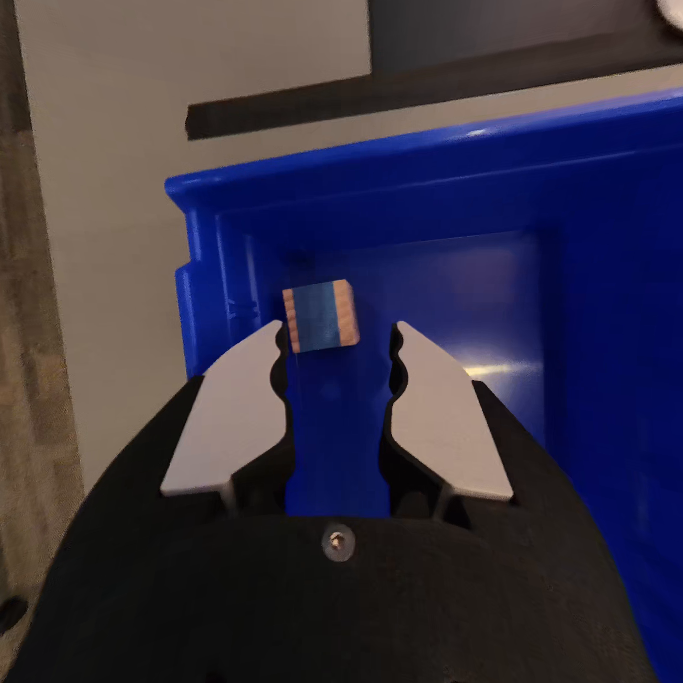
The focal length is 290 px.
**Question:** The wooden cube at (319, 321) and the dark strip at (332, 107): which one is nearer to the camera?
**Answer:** Pretty sure it's the wooden cube.

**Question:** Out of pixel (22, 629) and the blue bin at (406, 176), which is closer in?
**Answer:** Closer: the blue bin at (406, 176)

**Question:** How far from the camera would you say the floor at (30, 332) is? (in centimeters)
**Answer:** The floor at (30, 332) sits about 111.8 cm away.

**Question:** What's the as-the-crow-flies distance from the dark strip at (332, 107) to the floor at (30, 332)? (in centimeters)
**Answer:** The distance is about 152.4 cm.

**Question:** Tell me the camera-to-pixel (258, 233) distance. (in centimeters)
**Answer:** Estimated at 16.0 cm.

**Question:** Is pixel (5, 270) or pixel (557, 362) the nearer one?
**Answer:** Closer: pixel (557, 362)

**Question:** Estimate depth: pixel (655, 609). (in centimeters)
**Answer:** I'd say 14.1 cm.

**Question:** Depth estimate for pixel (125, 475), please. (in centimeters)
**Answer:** Pixel (125, 475) sits about 6.3 cm away.

